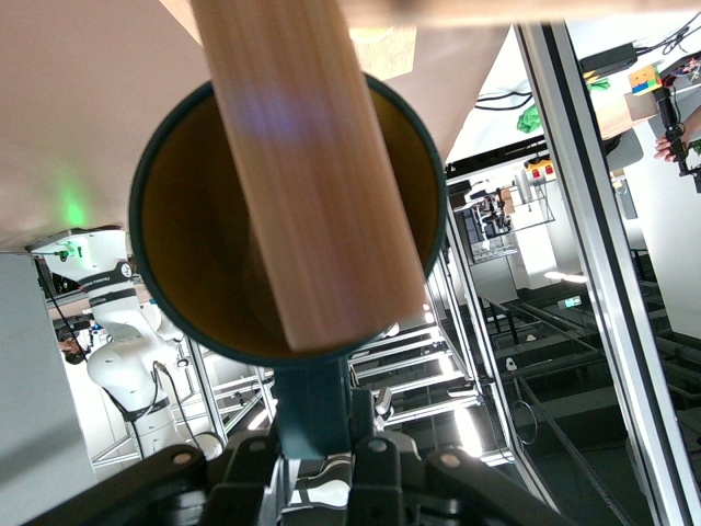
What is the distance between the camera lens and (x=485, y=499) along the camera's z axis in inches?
3.74

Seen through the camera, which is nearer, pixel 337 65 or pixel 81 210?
pixel 337 65

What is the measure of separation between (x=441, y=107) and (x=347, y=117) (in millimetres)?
937

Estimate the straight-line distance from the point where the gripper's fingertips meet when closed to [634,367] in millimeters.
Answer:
456

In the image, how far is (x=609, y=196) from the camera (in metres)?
0.47

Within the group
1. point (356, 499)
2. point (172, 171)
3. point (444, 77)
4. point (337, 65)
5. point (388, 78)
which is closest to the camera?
point (337, 65)

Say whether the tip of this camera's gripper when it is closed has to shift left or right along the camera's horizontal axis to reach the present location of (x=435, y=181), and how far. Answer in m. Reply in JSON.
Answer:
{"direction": "right", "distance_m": 0.033}

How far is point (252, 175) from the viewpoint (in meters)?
0.06

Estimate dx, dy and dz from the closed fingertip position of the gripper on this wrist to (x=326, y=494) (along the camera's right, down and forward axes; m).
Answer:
(-0.051, 0.455, 0.798)

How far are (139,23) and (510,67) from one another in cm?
67.6

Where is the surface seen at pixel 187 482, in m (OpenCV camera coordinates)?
(-0.042, 0.054, 0.105)

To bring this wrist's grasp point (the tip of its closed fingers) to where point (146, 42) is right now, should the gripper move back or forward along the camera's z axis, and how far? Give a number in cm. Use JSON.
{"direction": "forward", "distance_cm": 26.2}

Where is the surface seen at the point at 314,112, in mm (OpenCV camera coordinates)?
(-6, -23, 62)

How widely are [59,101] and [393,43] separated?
40.8cm

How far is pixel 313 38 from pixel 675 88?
1682 mm

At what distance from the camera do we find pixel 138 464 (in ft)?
0.36

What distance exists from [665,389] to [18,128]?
0.82 meters

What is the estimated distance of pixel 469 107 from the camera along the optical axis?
982 millimetres

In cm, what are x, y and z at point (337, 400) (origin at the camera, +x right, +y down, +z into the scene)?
(-0.4, 3.6, 11.5)

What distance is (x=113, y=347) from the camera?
3.418ft

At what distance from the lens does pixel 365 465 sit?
4.32 inches

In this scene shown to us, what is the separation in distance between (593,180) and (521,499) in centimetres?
46.8

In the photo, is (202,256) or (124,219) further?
(124,219)

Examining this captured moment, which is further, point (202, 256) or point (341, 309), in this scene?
point (202, 256)

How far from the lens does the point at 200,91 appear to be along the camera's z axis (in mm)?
107

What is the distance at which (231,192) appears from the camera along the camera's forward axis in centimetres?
13.6

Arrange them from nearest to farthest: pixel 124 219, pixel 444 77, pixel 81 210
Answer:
pixel 444 77, pixel 81 210, pixel 124 219
